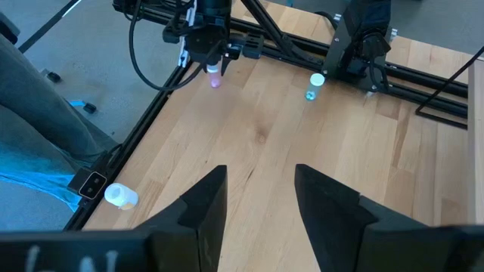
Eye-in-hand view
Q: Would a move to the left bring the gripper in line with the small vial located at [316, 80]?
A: No
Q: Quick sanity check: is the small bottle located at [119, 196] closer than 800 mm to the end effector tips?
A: Yes
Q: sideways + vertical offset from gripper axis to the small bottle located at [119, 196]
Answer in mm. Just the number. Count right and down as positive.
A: (-211, 180)
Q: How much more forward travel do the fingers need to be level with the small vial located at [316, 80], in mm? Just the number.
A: 394
